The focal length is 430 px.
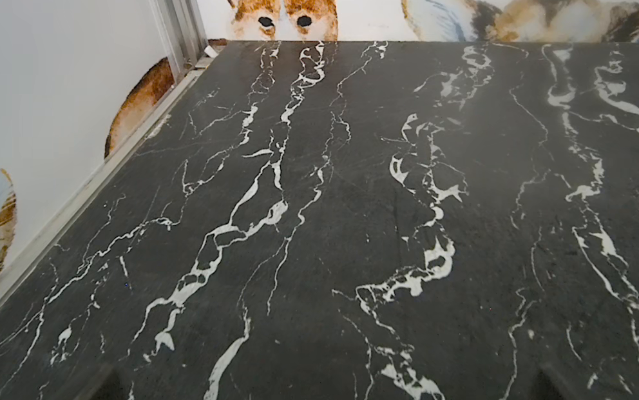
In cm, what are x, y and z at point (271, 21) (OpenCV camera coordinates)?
(-5.7, -19.7, 48.9)

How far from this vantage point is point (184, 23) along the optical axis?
19.63 inches

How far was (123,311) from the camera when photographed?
25.0 cm

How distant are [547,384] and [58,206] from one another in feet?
1.316

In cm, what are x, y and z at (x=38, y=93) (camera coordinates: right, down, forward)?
(-22.8, -8.3, 35.0)

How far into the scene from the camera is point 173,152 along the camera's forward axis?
13.57 inches

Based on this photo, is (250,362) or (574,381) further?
(250,362)

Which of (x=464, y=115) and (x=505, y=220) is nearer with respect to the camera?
(x=505, y=220)

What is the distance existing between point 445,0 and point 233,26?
0.813ft

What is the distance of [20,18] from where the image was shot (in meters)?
0.323

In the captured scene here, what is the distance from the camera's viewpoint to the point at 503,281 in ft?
0.758

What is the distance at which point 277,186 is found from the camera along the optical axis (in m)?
0.305

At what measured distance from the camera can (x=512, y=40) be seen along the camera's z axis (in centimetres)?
43.3

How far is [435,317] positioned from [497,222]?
0.072 metres

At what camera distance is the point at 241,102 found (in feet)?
1.264

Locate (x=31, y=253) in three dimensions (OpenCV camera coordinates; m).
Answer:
(-0.196, 0.032, 0.307)

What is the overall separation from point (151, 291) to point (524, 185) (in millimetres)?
235

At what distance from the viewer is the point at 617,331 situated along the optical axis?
0.676 feet

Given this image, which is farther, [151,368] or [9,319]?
[9,319]

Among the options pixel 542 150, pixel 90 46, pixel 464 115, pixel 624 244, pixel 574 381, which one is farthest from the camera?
pixel 90 46

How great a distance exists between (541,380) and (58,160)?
1.309ft

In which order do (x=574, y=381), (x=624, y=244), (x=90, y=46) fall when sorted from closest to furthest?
(x=574, y=381)
(x=624, y=244)
(x=90, y=46)

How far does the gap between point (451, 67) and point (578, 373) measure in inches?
10.52
